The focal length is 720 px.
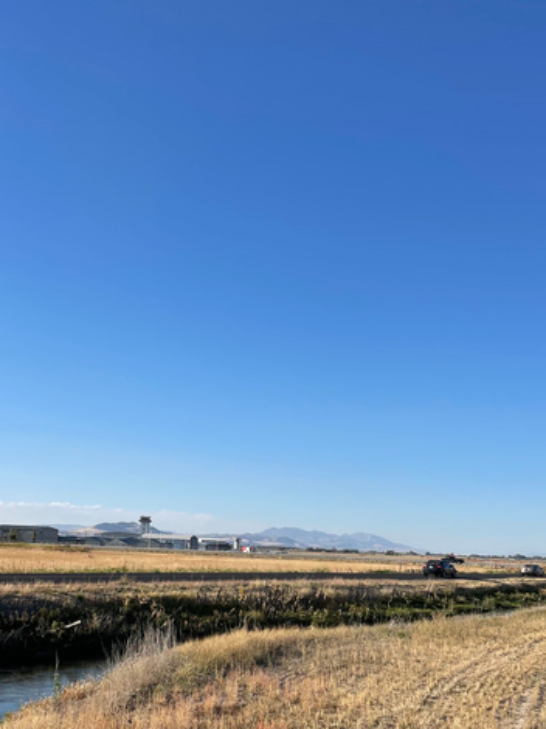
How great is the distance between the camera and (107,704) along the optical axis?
523 inches

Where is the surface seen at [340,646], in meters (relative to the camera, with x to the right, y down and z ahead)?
(2.22, 9.44, 23.56)

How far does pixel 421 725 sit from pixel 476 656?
980cm

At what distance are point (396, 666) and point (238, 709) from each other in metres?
7.21

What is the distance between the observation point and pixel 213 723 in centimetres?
1211

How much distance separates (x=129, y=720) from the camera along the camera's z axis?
40.6 ft

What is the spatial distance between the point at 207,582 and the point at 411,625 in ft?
55.7

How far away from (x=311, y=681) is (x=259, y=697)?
1.98 meters

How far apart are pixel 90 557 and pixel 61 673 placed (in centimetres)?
5550

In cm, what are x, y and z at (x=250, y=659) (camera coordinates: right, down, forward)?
(-64, 846, 1989)

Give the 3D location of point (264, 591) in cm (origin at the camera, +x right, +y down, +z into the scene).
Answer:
(-52, 1330, 4090)

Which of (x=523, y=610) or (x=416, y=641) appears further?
(x=523, y=610)

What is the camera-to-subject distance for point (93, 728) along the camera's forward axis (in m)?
10.8

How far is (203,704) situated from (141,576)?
33.8m

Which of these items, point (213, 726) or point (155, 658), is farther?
point (155, 658)

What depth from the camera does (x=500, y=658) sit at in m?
21.2

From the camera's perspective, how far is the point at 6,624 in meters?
27.7

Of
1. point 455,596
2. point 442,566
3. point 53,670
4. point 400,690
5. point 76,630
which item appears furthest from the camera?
point 442,566

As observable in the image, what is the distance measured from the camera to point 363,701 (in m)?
14.5

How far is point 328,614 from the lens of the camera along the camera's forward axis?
124 ft

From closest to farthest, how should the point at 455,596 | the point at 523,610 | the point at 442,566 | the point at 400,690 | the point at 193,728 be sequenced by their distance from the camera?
the point at 193,728 < the point at 400,690 < the point at 523,610 < the point at 455,596 < the point at 442,566

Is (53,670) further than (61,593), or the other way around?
(61,593)

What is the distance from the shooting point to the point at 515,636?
27.0 m
